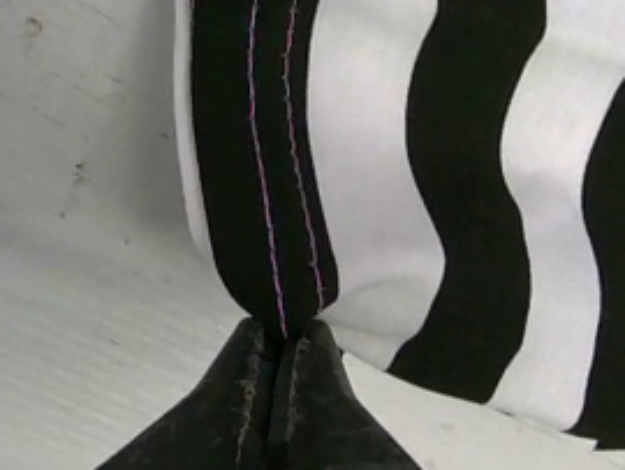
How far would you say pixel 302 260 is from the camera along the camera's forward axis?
0.533ft

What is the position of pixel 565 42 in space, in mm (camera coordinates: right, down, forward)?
(43, -33, 154)

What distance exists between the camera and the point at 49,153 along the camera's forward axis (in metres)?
0.159

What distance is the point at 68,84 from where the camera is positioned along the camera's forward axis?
15.4cm

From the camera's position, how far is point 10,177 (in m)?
0.161

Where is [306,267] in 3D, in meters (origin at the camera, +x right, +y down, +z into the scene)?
(-0.001, 0.006, 0.163)

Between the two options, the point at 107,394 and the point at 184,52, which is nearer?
the point at 184,52

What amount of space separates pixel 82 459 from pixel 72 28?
9.3 cm

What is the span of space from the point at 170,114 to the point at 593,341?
0.311 feet

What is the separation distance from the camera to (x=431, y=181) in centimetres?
16.3

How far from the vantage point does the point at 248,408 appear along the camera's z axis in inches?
4.06

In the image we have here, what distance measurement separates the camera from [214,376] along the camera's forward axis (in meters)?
0.116

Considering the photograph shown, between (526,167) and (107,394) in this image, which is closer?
(526,167)

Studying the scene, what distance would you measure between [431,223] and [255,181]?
0.033m

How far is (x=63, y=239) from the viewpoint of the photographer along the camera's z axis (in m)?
0.168

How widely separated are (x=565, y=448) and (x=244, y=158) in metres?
0.103

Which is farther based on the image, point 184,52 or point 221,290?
point 221,290

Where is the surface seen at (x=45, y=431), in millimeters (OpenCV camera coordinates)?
(-56, 41, 189)

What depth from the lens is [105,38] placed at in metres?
0.151
